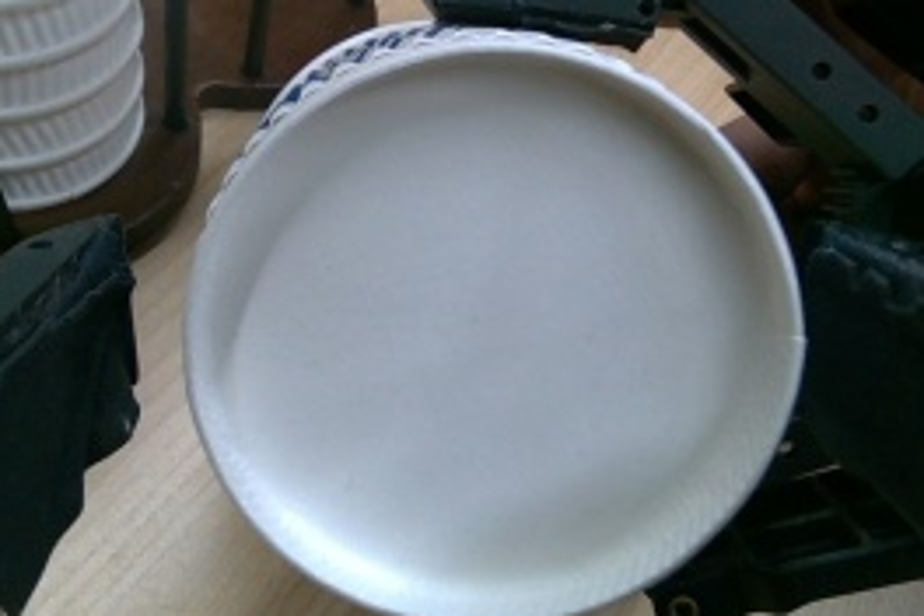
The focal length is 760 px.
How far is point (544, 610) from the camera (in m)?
0.089
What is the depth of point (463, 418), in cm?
9.0
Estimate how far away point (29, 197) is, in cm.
20.4
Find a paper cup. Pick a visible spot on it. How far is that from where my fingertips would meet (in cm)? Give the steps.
Where the fingertips would meet: at (450, 285), depth ~ 11.2 cm
Paper cup: at (498, 330), depth ~ 8.9 cm
Forward = object depth - fingertip depth = 8.9 - 11.2 = -2.3 cm
Right of the fingertips ~ 0.3 cm
Down from the fingertips ~ 0.4 cm
Straight-line distance = sqrt(forward**2 + right**2 + down**2) = sqrt((-2.3)**2 + 0.3**2 + 0.4**2) = 2.4 cm
